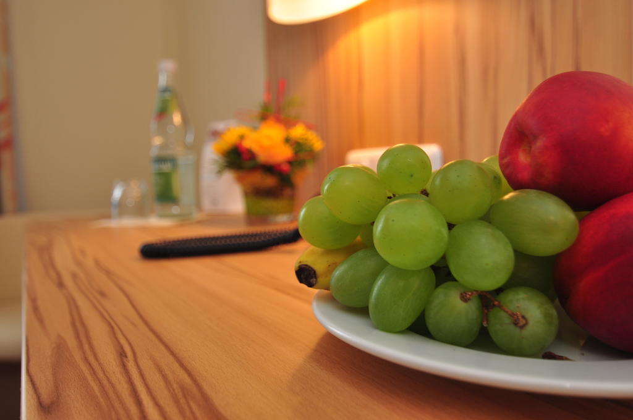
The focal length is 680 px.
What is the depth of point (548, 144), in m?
0.232
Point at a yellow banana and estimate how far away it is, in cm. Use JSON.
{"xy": [322, 264], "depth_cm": 25.7}
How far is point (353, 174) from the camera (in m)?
0.244
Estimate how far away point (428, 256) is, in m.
0.221
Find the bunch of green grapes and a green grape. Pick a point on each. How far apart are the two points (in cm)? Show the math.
Bunch of green grapes: pixel (444, 248), depth ≈ 22.3 cm
Green grape: pixel (535, 222), depth ≈ 21.9 cm
Offset in the image plane ≈ 3.0 cm
Depth offset = 22.3 - 21.9 = 0.4 cm
Straight-line distance = √(offset in the image plane² + depth offset²) = √(3.0² + 0.4²) = 3.0 cm
